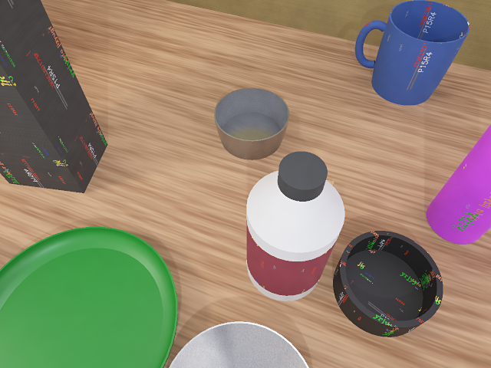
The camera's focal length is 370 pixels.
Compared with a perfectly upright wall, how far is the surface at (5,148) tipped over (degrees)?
0°.
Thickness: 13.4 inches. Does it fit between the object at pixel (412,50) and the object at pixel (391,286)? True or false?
False.
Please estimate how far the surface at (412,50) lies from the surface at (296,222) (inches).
11.2 inches.
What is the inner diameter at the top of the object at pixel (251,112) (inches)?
3.2 inches.
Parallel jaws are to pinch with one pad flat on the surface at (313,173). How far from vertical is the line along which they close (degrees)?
0°.
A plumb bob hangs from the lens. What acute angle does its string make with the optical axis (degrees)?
35°.
